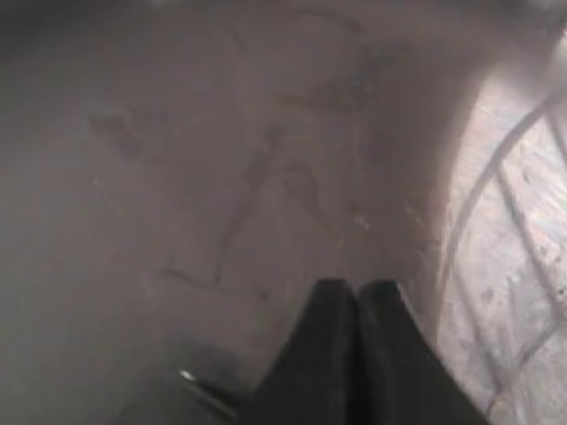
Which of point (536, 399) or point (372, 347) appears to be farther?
point (536, 399)

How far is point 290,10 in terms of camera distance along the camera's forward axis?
18.2 cm

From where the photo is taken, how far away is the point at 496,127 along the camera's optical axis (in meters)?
0.20

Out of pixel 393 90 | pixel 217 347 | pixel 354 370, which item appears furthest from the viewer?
pixel 393 90

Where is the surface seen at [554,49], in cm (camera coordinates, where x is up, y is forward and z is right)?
(4.4, 20.8, 7.3)

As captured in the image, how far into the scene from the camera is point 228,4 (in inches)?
6.91

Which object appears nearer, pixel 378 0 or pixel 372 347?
pixel 372 347

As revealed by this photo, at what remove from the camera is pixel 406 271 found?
0.579 ft

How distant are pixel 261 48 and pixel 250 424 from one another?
11.1cm

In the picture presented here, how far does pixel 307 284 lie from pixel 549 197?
7.3cm

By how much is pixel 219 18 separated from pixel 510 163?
0.08 m

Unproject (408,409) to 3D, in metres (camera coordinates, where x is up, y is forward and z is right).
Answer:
(-0.020, 0.083, 0.013)

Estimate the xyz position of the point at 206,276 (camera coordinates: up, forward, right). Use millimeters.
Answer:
(-12, 158, -15)

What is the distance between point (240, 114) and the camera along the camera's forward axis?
170 mm

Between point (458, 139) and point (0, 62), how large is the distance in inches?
4.09

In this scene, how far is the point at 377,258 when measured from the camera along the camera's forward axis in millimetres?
174

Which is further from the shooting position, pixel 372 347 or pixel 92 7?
pixel 92 7

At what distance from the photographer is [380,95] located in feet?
0.61

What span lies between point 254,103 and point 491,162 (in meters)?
0.06

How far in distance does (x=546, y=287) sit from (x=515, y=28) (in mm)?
68

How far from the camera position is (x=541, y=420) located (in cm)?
17.9

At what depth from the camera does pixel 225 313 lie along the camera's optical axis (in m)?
0.16

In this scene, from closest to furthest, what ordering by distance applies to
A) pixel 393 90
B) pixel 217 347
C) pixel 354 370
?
pixel 354 370, pixel 217 347, pixel 393 90
